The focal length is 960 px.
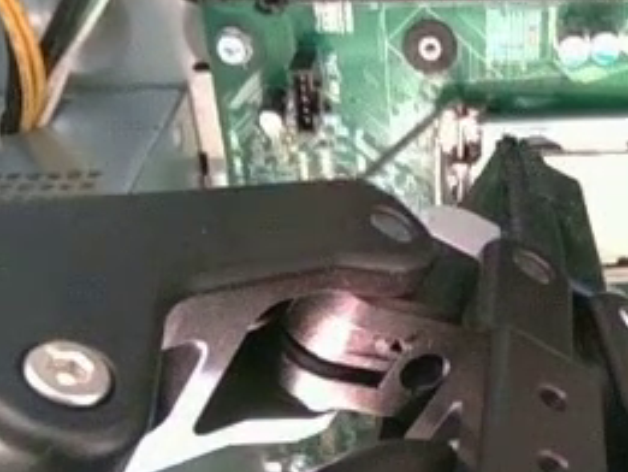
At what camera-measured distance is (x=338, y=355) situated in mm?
116

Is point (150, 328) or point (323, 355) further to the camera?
point (323, 355)

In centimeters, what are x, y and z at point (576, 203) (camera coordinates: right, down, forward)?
(4.2, -0.5, 15.0)

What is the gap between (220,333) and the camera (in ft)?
0.33

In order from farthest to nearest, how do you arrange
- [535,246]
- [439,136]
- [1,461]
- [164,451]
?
[439,136] → [535,246] → [164,451] → [1,461]

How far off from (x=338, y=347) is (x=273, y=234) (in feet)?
0.06

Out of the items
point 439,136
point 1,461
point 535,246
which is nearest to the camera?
point 1,461

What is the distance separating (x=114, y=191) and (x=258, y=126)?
4.5 centimetres

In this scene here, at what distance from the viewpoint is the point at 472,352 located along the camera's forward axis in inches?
4.03

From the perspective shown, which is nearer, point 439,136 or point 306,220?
point 306,220

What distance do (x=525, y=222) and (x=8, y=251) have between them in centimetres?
7.5

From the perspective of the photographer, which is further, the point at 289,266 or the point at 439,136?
the point at 439,136

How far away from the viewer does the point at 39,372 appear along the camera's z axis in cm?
7.5

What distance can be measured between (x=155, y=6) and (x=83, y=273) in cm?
15.0

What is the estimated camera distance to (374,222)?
0.381 feet

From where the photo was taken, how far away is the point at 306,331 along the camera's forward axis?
4.54 inches

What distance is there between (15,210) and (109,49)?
0.487 ft

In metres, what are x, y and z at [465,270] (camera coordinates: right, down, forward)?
(0.020, 0.005, 0.125)

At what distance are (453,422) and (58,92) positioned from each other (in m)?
0.15

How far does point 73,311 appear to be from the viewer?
0.08 meters

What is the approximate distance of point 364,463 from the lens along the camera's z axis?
0.09 m

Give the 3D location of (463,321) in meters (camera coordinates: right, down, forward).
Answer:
(0.018, 0.010, 0.116)

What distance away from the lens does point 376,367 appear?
11.7 centimetres
